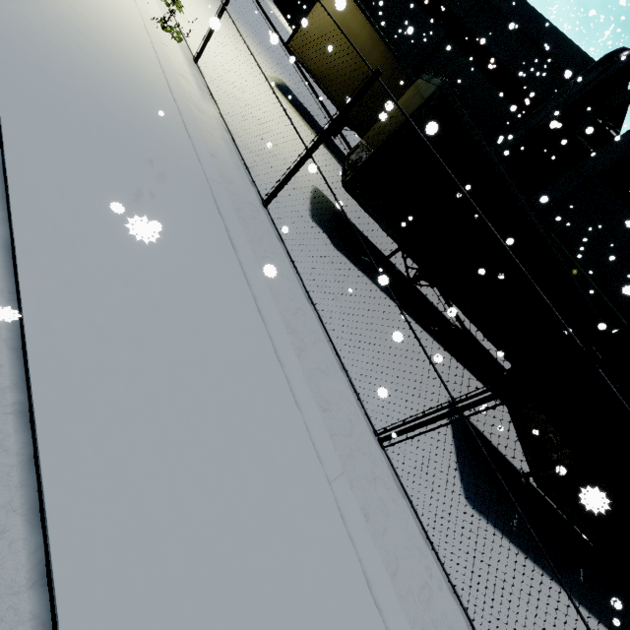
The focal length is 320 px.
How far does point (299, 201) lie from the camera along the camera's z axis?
26.8 ft

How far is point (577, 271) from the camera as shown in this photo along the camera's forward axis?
53.3 ft

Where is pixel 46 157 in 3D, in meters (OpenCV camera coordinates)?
(-2.87, -1.69, 3.37)

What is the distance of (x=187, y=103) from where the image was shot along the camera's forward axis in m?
6.22

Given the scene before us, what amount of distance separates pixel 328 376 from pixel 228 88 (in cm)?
879

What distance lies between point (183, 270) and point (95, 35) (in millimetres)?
4810

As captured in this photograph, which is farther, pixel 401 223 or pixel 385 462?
pixel 401 223

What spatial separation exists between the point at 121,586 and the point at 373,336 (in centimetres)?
599

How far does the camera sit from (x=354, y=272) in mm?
8570

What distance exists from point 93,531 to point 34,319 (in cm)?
164

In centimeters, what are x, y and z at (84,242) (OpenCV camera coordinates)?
(-230, -72, 313)

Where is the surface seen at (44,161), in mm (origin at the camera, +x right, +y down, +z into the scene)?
(-2848, -1613, 3320)

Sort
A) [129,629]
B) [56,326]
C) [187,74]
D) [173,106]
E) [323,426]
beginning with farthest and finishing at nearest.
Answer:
[187,74]
[173,106]
[323,426]
[56,326]
[129,629]

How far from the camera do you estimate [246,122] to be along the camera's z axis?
27.8 ft

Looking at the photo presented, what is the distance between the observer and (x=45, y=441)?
2.16 meters

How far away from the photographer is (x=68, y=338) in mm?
2602

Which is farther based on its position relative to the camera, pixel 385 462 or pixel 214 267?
pixel 385 462

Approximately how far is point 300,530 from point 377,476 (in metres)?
1.81

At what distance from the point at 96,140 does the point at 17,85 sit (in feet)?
2.77

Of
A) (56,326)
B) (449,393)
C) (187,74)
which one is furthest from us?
(187,74)

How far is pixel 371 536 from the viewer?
3705 millimetres

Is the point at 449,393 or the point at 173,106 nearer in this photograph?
the point at 449,393

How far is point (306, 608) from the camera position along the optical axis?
2.78 metres
